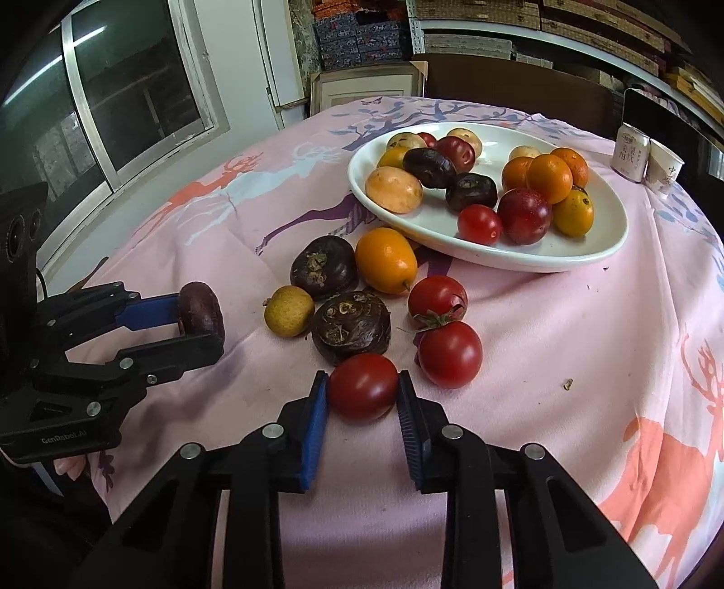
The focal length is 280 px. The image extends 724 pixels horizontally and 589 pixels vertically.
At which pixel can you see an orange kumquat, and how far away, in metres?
[385,260], 0.150 metres

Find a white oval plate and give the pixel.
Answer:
[561, 252]

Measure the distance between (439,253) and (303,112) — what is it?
1.606 m

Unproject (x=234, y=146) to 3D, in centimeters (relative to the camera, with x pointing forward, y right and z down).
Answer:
(108.1, -62.7, -78.6)

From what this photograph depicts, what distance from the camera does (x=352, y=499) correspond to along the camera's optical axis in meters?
0.094

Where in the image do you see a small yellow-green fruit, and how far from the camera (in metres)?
(288, 311), 0.146 metres

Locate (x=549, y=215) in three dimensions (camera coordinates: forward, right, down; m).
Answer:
(0.146, 0.122, -0.061)

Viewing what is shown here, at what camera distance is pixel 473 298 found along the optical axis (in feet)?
0.517

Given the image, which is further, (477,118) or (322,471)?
(477,118)

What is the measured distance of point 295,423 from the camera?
0.085m

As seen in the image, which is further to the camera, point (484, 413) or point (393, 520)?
point (484, 413)

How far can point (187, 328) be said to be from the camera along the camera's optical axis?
120mm

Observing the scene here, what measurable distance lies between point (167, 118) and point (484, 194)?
1.500 m

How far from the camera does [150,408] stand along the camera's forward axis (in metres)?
0.128

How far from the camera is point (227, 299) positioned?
185 mm

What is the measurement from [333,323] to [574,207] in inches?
7.29

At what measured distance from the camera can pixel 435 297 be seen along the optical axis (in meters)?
0.131

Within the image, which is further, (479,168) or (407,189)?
(479,168)

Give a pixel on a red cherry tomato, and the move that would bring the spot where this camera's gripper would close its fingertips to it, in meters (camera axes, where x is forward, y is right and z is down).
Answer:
[362,385], offset (-0.024, -0.002, -0.007)

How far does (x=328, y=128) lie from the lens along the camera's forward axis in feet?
1.382

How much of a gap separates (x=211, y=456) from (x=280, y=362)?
8.1 cm
